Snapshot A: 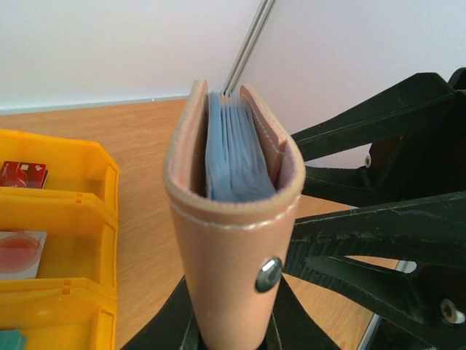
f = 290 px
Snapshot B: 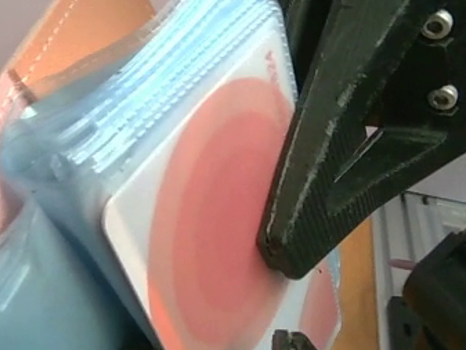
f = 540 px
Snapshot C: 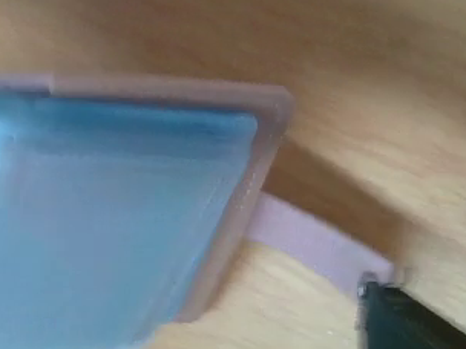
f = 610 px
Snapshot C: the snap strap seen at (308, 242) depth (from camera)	19.4 centimetres
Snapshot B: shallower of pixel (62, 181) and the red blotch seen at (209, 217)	pixel (62, 181)
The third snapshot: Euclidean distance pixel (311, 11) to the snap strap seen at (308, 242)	7.1 centimetres
